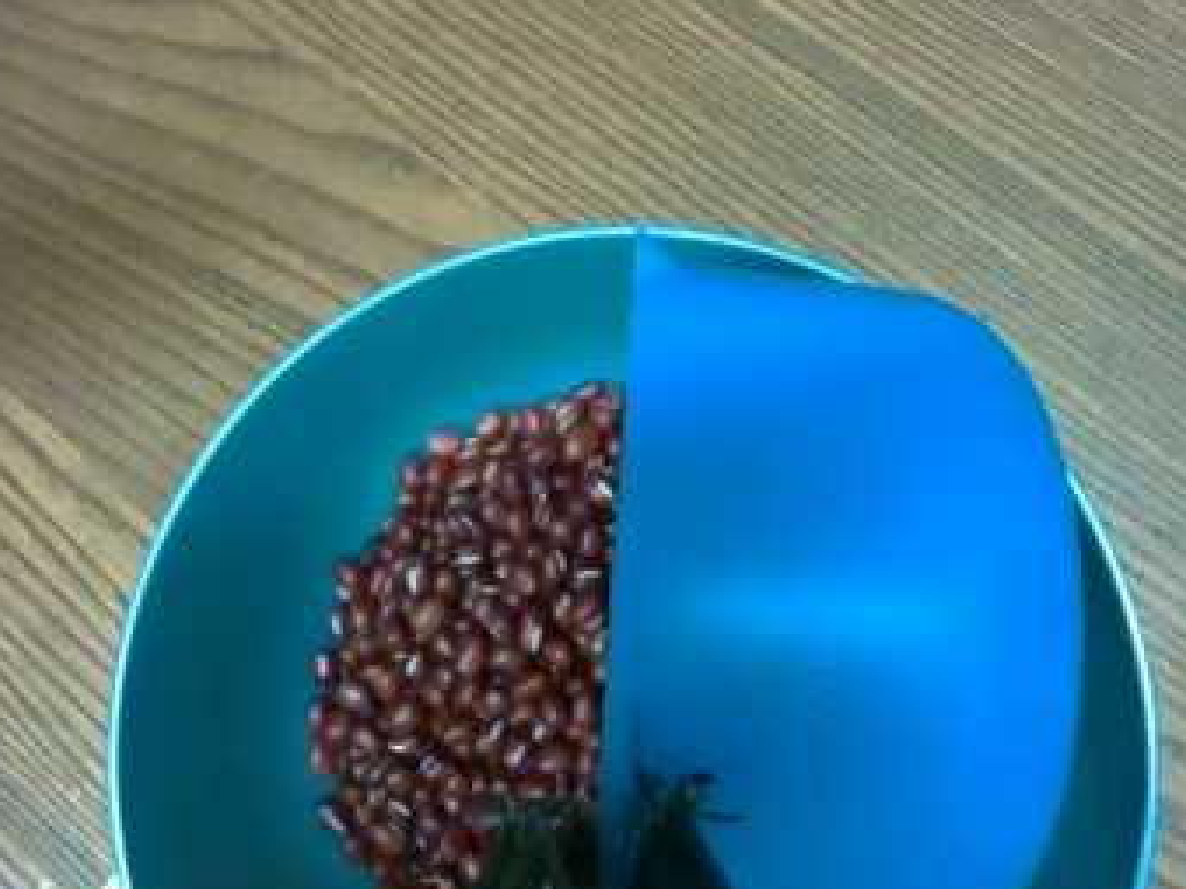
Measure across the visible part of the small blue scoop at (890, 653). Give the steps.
True span ≈ 4.4 cm
Opposite edges: (614, 635), (1078, 666)
Span in pixels = √((1078 - 614)² + (666 - 635)²) = 465 px
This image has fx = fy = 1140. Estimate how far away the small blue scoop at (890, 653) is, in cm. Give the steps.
Depth = focal length · true span / span in pixels = 1140 · 4.4 / 465 = 10.8 cm
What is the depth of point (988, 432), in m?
0.110
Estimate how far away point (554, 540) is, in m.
0.223
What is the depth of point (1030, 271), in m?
0.294
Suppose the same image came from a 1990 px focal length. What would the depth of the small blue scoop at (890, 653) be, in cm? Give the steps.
Depth = focal length · true span / span in pixels = 1990 · 4.4 / 465 = 18.8 cm
